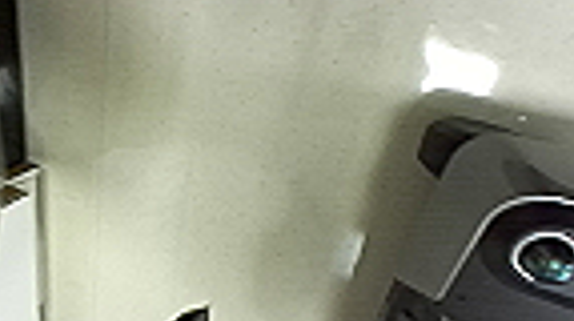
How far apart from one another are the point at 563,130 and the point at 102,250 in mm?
963

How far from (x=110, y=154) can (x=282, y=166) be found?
14.92 inches

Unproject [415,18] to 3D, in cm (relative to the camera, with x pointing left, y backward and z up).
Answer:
(-19.4, -56.7, 21.7)

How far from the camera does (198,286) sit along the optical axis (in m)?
0.850

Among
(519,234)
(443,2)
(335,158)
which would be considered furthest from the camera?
(335,158)

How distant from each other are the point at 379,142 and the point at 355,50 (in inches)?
6.36

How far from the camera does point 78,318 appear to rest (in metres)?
0.985

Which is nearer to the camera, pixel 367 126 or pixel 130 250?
pixel 367 126

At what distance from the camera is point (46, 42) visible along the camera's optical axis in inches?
27.53

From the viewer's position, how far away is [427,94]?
0.599 meters

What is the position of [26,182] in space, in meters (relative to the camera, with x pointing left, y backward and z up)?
(0.577, -0.772, -0.049)

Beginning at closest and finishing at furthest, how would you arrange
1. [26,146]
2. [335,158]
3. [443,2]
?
1. [443,2]
2. [335,158]
3. [26,146]

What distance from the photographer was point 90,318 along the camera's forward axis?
97.4 cm

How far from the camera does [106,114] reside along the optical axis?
2.392ft

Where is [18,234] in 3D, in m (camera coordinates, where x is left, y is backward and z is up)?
(0.602, -0.777, -0.167)

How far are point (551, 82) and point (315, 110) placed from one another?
35.5 centimetres

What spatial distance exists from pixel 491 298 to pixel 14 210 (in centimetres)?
87.2

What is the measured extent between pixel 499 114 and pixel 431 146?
162 millimetres

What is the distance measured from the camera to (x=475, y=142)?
1.434ft

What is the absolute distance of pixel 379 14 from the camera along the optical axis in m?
0.575

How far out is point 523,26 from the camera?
0.550 metres

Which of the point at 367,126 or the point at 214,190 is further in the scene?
the point at 214,190

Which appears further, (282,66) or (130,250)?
(130,250)
